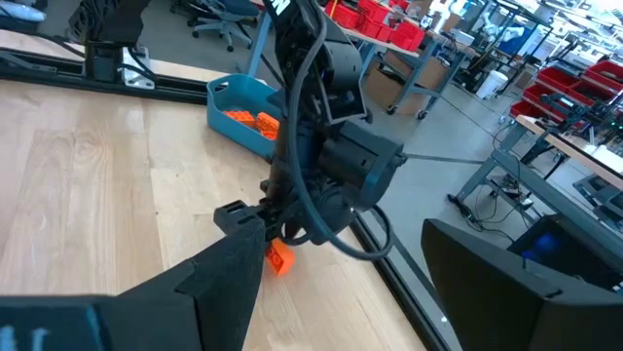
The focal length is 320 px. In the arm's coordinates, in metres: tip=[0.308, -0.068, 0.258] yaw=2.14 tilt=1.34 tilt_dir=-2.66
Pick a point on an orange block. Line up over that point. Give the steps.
Orange block: pixel (279, 254)
Where the gripper would land: below the picture
Error right in the picture ≈ 0.032 m
Error up in the picture ≈ 0.195 m
Picture right, in the arm's axes = (cos(yaw), sin(yaw)) = (cos(2.14), sin(2.14)) = (-0.539, 0.842)
Picture up, in the arm's axes = (-sin(yaw), cos(yaw)) = (-0.842, -0.539)
Move = error right · picture right + error up · picture up = 0.032 · (-0.539, 0.842) + 0.195 · (-0.842, -0.539) = (-0.181, -0.078) m
New position = tip + move = (0.308, -0.068) + (-0.181, -0.078) = (0.127, -0.146) m
Length of the move = √((-0.181)² + (-0.078)²) = 0.197 m
Lined up before moving (within 0.02 m)? 0.197 ≥ 0.02, so no
